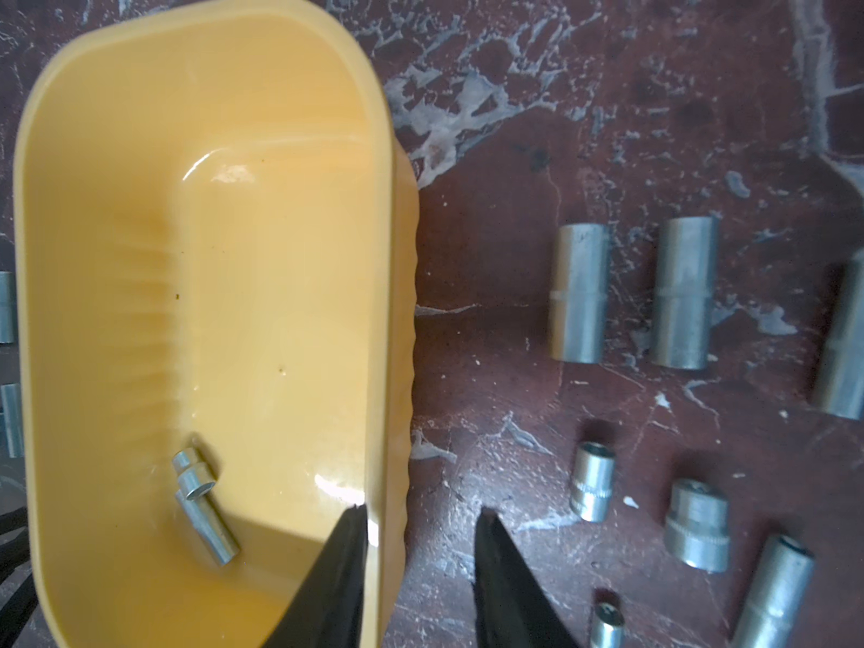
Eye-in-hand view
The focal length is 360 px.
I need to move sideways to line up with the storage box near (93, 281), and the move is 6.0 in to the left.
As far as I can tell, the storage box near (93, 281) is 6.7 in from the camera.
The up/down move of the end effector in its own frame that lines it up with the storage box near (93, 281) is 1.1 in up.
